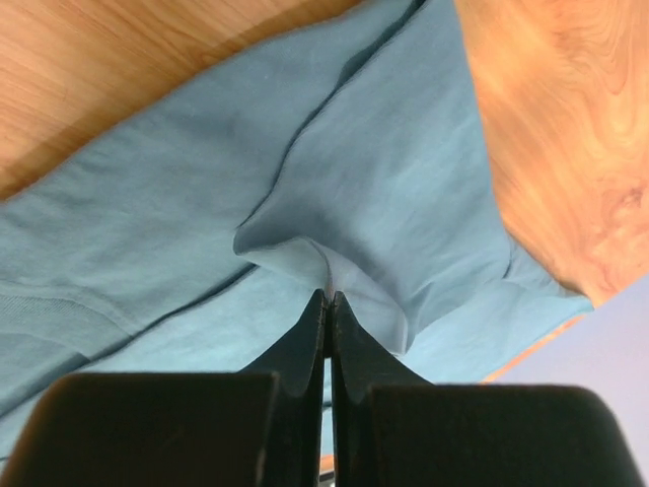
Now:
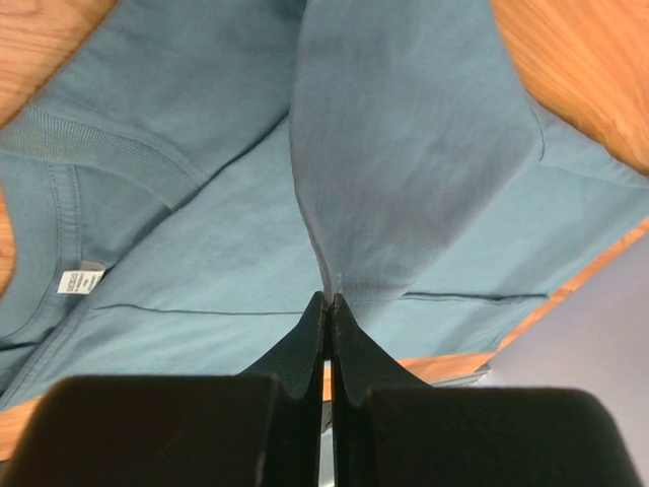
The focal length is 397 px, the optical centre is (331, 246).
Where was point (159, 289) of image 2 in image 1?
hidden
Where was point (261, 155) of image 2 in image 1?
[213, 305]
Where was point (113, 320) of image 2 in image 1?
out of view
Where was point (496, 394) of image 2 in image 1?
on the gripper
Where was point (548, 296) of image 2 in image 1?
hidden
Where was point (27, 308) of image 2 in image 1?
out of view
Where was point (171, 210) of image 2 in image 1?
[89, 359]
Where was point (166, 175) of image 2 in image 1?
[89, 327]
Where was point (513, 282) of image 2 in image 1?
hidden
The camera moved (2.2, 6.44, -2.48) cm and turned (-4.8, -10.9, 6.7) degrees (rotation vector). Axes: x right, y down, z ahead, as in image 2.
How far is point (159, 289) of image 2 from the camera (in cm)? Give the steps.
Match in image 1: hidden, so can't triangulate
Depth by eye ≈ 25.3 cm
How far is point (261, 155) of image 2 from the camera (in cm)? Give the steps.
Match in image 1: (213, 305)
Lens distortion: small
Without the rotation = (213, 305) rotated by (4.8, 10.9, -6.7) degrees = (298, 278)
Shift in y = 278 - 155 = 123 px
Pixels from centre = 278 - 246 = 32 px
Depth = (focal length × move down - pixels from centre × move ahead) / shift = (397 × 6.44 - 32 × (-2.48)) / 123 = (2556.68 - (-79.36)) / 123 = 2636.04 / 123 = 21.4 cm
